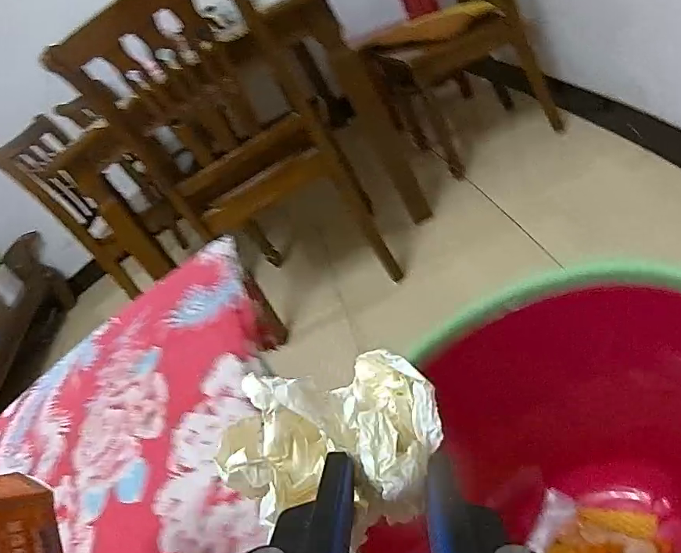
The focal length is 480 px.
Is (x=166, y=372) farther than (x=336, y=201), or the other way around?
(x=336, y=201)

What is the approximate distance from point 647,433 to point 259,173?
0.94 metres

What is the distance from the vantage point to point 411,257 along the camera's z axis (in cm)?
129.6

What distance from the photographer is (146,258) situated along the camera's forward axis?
1259 mm

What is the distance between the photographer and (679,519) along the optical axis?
0.29 meters

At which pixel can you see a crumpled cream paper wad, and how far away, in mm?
(345, 433), 112 mm

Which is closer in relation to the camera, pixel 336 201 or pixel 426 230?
pixel 426 230

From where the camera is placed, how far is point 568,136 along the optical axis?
1396 mm

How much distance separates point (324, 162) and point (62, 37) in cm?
191.0

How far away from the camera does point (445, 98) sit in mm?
2085

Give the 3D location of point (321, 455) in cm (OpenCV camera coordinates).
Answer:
(-0.5, 4.3, 11.2)

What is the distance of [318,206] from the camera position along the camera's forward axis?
178.5 cm

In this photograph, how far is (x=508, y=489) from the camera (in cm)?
35.2

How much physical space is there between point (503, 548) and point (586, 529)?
367 mm

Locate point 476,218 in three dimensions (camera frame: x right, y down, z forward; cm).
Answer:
(37.2, -16.7, 129.3)

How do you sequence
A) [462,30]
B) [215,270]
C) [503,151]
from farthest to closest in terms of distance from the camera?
1. [503,151]
2. [462,30]
3. [215,270]

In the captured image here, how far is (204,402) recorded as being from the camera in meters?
0.31

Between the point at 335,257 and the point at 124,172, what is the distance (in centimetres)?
111.3
